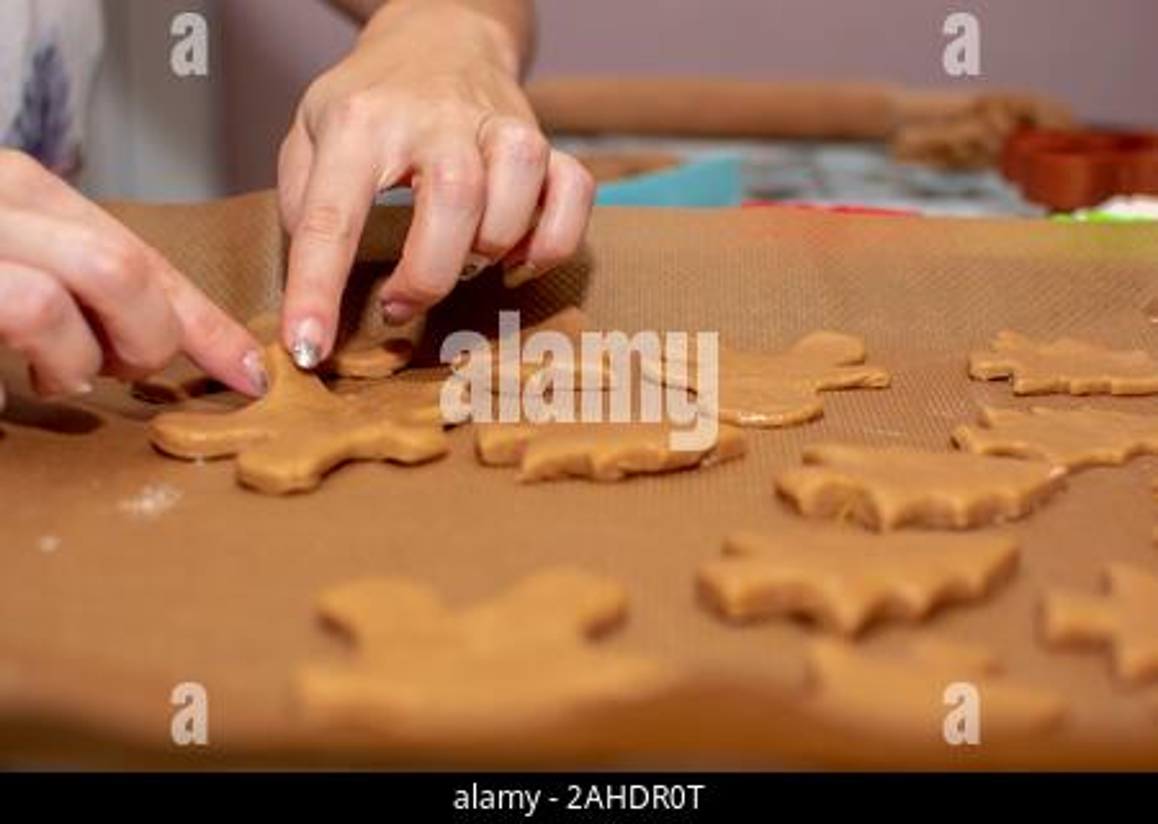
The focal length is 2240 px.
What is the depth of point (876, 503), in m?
0.571
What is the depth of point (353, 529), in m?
0.568
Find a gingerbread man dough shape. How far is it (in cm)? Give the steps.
Pixel: (474, 657)
Endpoints: (302, 670), (665, 668)
Size in the image = √((665 - 302)² + (670 - 668)²) = 363 px
Actual size ≈ 8.0 cm
Depth = focal length · actual size / size in the image = 2240 · 8.0 / 363 = 49.4 cm
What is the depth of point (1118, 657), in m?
0.510
